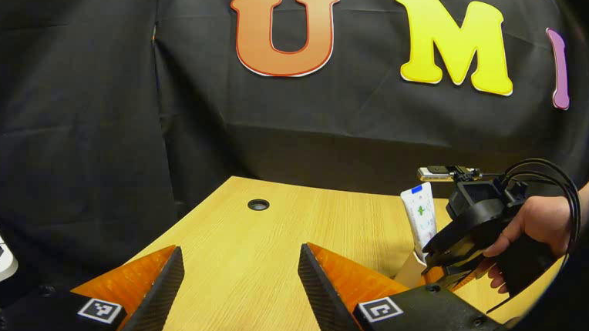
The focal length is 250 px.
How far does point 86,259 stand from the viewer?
465 millimetres

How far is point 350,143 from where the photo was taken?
0.564 metres

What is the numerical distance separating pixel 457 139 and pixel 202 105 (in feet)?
2.242

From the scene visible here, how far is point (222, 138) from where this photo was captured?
25.18 inches

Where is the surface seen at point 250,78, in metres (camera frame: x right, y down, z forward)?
(-0.107, -0.255, 0.589)

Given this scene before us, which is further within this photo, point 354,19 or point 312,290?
point 354,19

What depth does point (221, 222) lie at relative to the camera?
1.440 ft

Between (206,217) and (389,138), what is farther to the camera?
(389,138)

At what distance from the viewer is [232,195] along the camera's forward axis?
0.547m

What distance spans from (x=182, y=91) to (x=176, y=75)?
0.183 ft

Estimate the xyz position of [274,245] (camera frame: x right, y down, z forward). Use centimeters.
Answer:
(-2.9, 15.5, 39.6)

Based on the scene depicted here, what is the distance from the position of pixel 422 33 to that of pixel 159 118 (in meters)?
0.755

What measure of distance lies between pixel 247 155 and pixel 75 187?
0.472 meters

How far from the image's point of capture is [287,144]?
0.599m

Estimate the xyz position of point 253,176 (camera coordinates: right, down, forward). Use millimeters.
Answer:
(-112, 36, 661)

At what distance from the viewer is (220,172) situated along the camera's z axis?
68.7cm

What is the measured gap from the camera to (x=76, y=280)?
1.436 ft

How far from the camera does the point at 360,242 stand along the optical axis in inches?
16.31

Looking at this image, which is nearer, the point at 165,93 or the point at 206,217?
the point at 206,217

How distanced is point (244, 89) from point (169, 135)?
25.8 cm

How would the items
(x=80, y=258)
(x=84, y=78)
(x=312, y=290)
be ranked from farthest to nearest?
(x=80, y=258) > (x=84, y=78) > (x=312, y=290)

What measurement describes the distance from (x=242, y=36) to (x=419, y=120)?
0.520m

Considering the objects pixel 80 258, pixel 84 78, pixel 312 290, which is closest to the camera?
pixel 312 290
